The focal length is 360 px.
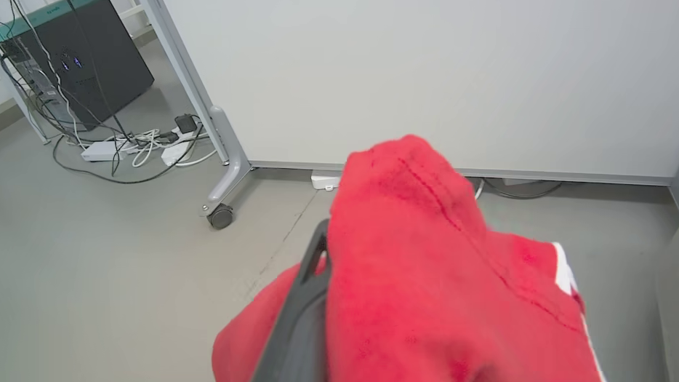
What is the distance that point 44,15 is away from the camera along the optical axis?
143.2cm

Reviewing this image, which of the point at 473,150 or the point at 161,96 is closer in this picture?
the point at 473,150

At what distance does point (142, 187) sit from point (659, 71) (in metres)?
1.287

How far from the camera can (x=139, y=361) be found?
64.4 cm

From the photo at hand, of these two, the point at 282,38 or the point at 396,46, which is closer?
the point at 396,46

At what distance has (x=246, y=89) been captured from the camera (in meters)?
0.803

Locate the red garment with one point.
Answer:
(448, 316)

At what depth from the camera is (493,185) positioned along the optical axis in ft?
2.536

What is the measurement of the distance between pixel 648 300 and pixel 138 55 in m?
2.317

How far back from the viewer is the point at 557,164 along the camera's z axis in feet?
2.140

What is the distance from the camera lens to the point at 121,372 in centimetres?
63.3

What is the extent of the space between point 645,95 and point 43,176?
1.856m

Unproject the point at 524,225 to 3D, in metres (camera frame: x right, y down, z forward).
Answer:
(0.364, 0.066, 0.684)

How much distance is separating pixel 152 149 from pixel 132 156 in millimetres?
90

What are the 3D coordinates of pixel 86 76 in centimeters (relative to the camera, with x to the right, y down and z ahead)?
(-116.4, -52.9, 163.7)

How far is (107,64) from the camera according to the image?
5.743 feet

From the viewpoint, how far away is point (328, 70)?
27.40 inches

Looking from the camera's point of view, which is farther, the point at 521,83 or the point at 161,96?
the point at 161,96

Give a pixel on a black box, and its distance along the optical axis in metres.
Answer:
(78, 61), 1.591 metres
